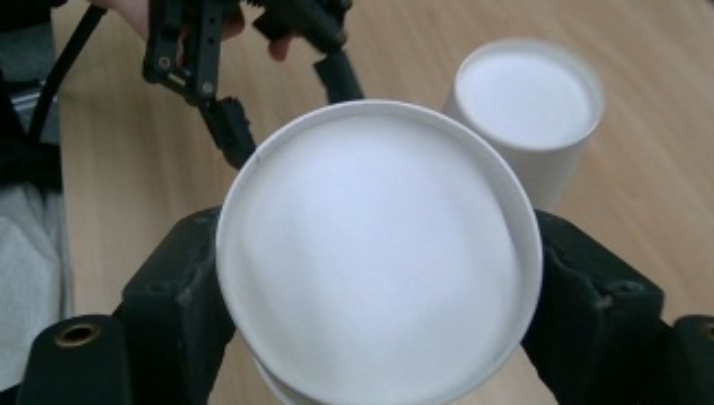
Input: In three-dimensional space, how far apart are the point at (393,267) and the point at (120,106), in centimeters? Digits only.
Output: 40.2
Input: Taking depth into account, what's the distance between the point at (333,322) and the point at (115,285), in centimeters? Digits only.
Output: 30.6
Input: So how far is the point at (318,20) from the point at (699,27), in centimeters? Digits only.
Output: 38.7
Input: What's the range from the camera to the point at (333,322), in centimeters? Digits only.
Output: 8.0
Input: How far is the point at (115,285) from where the picture was taken, in centimeters? Digits only.
Output: 33.2
Input: Estimate how far from the lens the point at (668,150) is. Measure in centimeters. Digits only.
Output: 39.1
Input: What's the depth of the point at (120,106) in this frame, in centimeters? Digits only.
Output: 41.0
Input: Is distance camera to the point at (393,267) smaller than 4.3 cm? Yes or no?
Output: No
